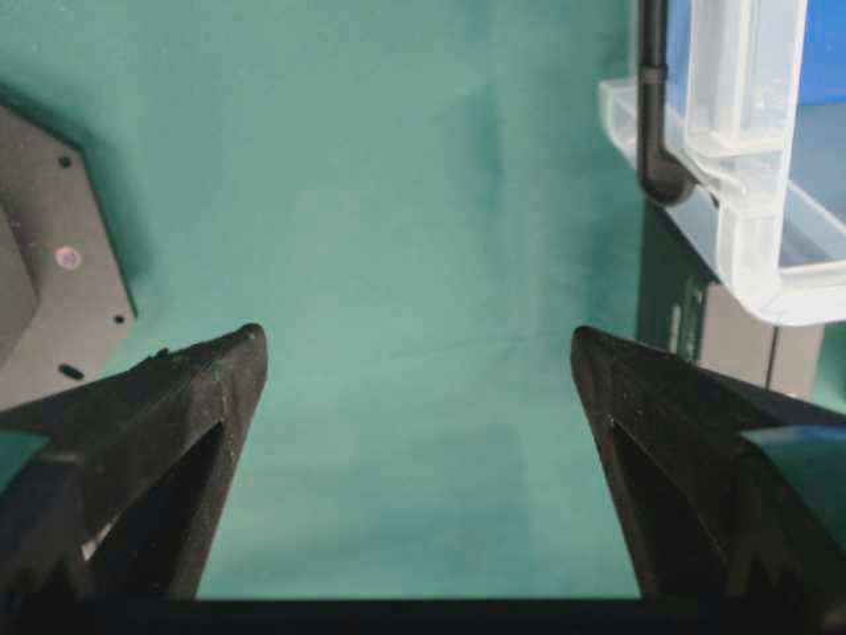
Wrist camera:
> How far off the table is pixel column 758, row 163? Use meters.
0.160 metres.
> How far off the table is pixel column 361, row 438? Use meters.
0.000 metres.
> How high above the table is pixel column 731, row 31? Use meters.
0.158 metres.
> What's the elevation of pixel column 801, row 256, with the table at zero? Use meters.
0.137 metres.
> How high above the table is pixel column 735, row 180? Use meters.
0.160 metres.
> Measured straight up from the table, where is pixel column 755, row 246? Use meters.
0.160 metres.
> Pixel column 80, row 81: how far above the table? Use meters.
0.000 metres.
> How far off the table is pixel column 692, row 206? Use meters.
0.101 metres.
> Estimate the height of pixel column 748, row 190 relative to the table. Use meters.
0.160 metres.
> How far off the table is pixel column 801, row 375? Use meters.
0.091 metres.
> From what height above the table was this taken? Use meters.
0.376 metres.
